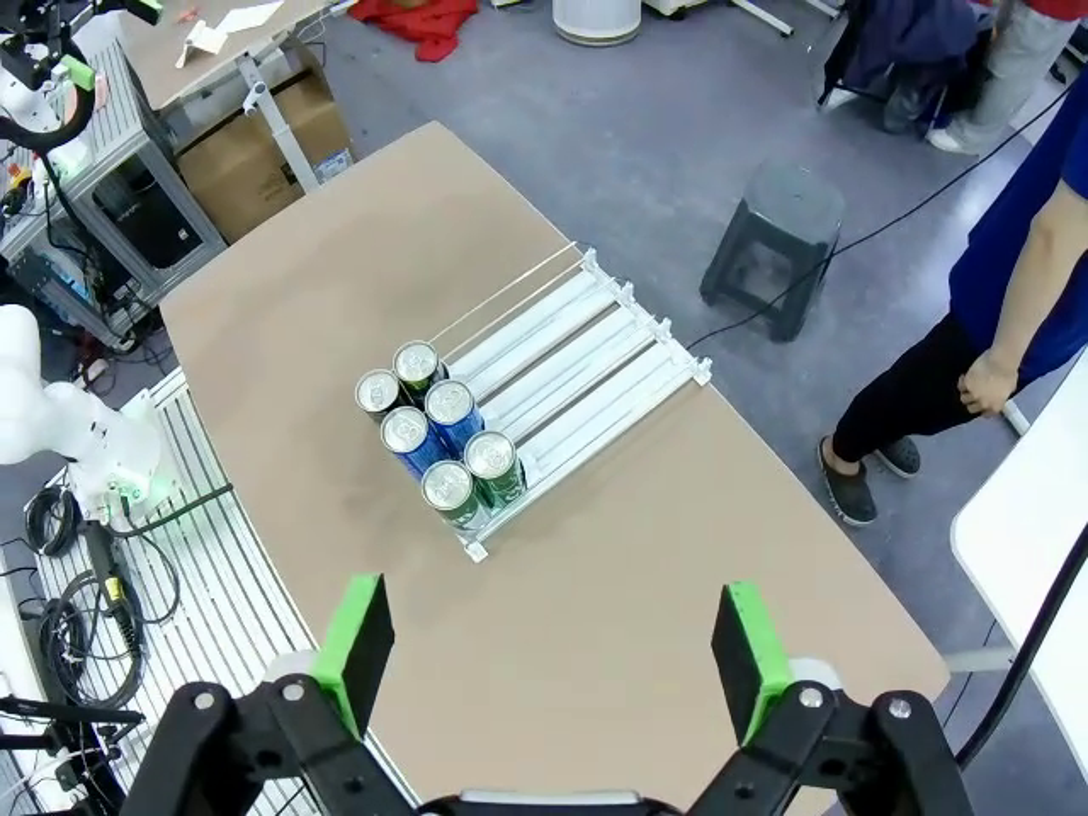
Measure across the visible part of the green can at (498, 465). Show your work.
True size ≈ 4.6 cm
Edges: (478, 479), (516, 454)
Size in the image = √((516 − 478)² + (479 − 454)²) = 45 px
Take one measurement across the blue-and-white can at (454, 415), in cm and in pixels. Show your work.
True size ≈ 4.8 cm
Edges: (436, 427), (475, 403)
Size in the image = √((475 − 436)² + (427 − 403)²) = 46 px
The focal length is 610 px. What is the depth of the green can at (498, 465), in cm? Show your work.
Distance = focal length × true size / size in the image = 610 × 4.6 / 45 = 62.4 cm
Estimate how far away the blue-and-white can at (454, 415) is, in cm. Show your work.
Distance = focal length × true size / size in the image = 610 × 4.8 / 46 = 63.7 cm
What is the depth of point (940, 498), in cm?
158.0
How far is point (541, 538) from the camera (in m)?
0.718
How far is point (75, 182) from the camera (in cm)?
129.8
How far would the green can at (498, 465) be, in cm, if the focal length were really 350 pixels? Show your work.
Distance = focal length × true size / size in the image = 350 × 4.6 / 45 = 35.8 cm
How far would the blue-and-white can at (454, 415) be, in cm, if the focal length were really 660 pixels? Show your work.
Distance = focal length × true size / size in the image = 660 × 4.8 / 46 = 68.9 cm
